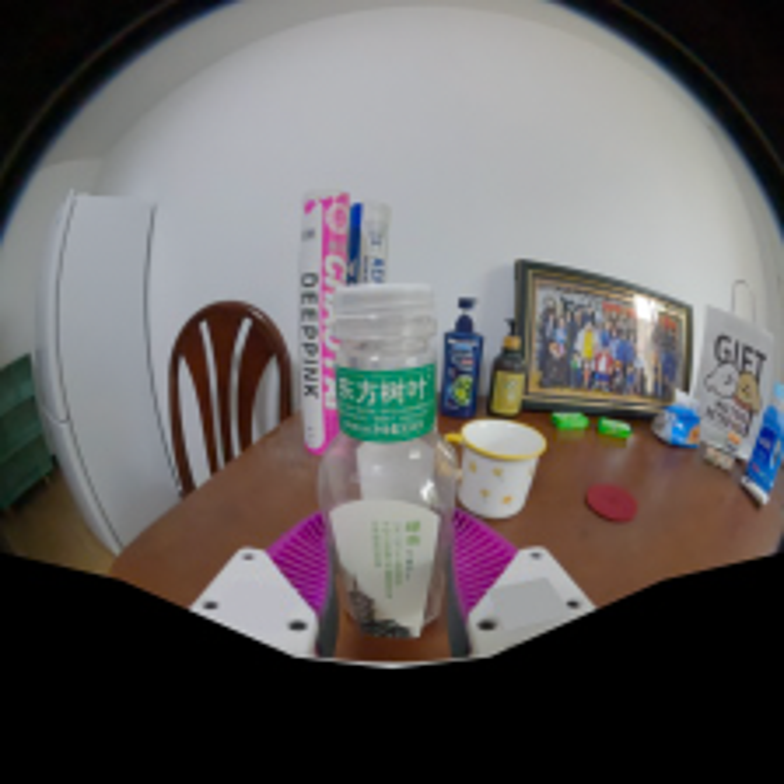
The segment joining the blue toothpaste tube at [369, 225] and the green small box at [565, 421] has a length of 522 mm.
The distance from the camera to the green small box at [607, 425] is 529 mm.
